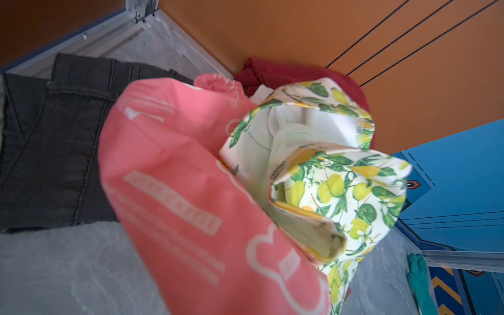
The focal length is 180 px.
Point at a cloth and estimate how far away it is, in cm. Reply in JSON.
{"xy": [56, 110], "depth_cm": 16.9}
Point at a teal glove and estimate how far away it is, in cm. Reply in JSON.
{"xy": [417, 277], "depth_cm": 54.7}
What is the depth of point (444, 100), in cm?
32.4
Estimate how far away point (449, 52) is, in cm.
27.5
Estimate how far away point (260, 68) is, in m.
0.35
